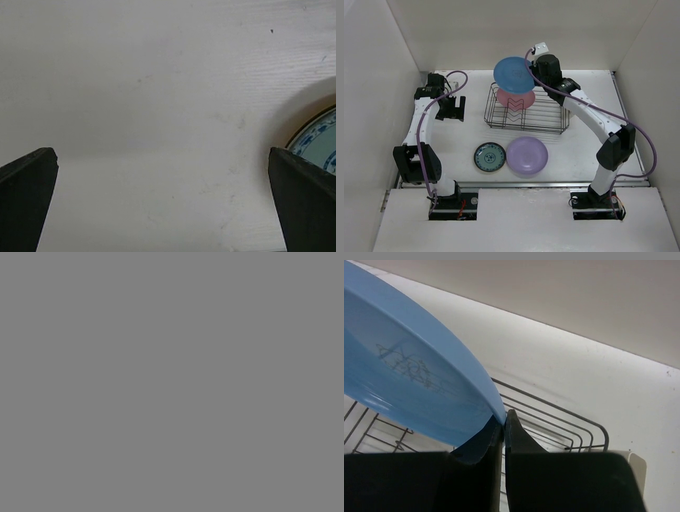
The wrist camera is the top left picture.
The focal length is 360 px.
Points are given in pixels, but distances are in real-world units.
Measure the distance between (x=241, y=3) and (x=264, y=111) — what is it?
3.73 inches

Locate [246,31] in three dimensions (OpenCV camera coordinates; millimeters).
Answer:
(60, -73, 272)

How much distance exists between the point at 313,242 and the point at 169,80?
0.207 meters

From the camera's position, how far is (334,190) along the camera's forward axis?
3.70 inches

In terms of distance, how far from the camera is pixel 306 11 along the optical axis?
10.45 inches

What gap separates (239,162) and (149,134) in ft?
0.285

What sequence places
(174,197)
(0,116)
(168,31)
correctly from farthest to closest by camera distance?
(174,197) → (0,116) → (168,31)

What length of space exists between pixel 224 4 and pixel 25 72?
165 mm

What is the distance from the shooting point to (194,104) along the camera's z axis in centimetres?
30.3

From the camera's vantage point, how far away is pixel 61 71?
0.945 ft

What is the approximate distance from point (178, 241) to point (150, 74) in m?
0.189

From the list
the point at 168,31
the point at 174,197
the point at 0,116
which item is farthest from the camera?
the point at 174,197

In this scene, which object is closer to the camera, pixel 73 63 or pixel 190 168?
pixel 73 63

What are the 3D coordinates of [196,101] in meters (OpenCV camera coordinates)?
(0.024, -0.021, 0.302)

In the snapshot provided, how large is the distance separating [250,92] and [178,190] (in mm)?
119

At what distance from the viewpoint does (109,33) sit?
273mm

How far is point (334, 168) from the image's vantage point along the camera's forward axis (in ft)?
1.074

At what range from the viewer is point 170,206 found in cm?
35.8

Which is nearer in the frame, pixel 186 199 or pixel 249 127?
pixel 249 127

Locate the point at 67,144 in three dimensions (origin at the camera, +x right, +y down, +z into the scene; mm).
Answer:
(-89, 17, 322)

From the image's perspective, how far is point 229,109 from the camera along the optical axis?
0.306 meters

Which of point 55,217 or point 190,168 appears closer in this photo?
point 190,168

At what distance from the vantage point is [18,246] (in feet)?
0.390
